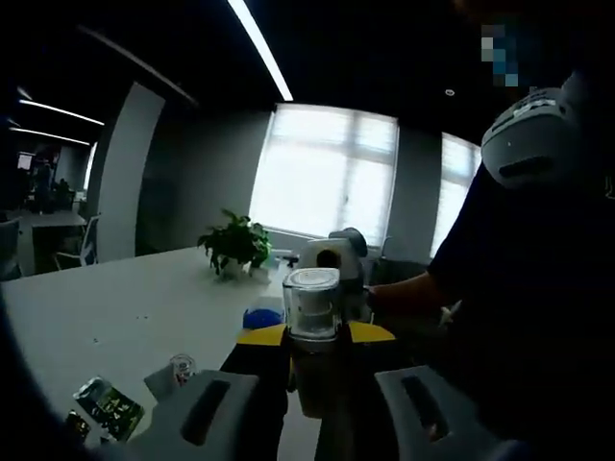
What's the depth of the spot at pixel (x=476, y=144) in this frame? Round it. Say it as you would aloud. two hundred fifteen centimetres
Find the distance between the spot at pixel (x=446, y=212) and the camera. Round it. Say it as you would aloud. two hundred twenty-nine centimetres
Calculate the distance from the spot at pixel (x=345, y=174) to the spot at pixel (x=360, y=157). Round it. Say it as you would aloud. thirty-one centimetres
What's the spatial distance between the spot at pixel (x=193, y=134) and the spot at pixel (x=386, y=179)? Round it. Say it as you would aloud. three hundred five centimetres
